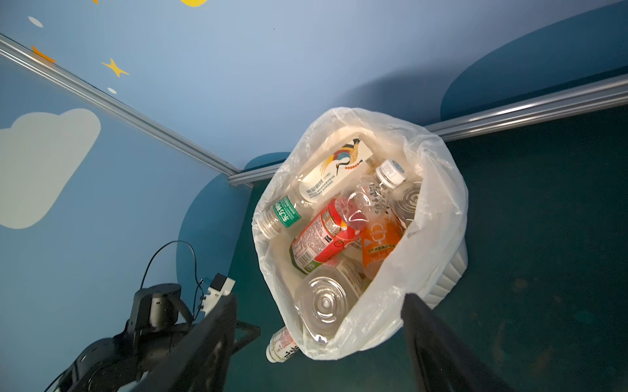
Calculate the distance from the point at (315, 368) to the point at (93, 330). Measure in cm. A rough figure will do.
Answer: 60 cm.
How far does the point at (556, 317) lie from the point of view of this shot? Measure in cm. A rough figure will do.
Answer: 32 cm.
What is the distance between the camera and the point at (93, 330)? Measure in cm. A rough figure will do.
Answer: 59 cm.
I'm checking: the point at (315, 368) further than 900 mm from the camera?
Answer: No.
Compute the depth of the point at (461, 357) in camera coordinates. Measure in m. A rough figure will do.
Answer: 0.06 m.
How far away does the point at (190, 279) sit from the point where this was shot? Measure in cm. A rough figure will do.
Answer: 78 cm.
